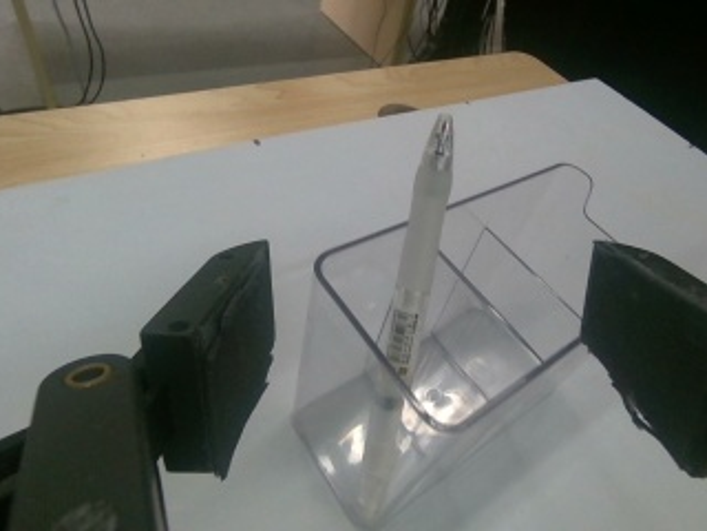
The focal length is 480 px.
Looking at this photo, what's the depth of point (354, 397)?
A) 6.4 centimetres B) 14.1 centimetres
B
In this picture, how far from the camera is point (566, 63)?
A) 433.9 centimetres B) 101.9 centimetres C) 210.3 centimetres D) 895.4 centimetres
B
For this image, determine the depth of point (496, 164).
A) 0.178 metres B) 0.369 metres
B
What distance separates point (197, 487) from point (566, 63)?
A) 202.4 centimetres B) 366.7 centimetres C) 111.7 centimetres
C
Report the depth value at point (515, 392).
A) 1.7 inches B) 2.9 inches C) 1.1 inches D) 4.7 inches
D
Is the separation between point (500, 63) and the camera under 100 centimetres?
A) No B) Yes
B
